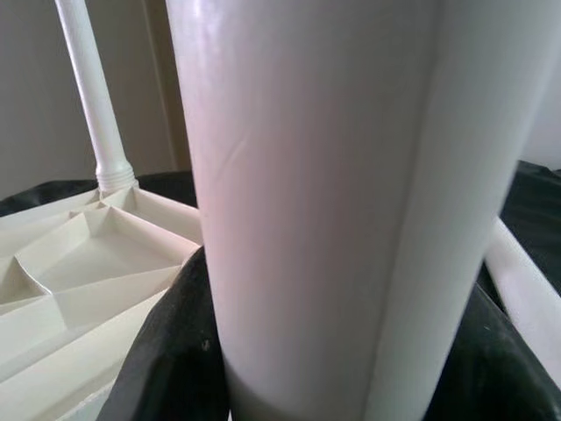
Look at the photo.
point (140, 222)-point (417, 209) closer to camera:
Point (417, 209)
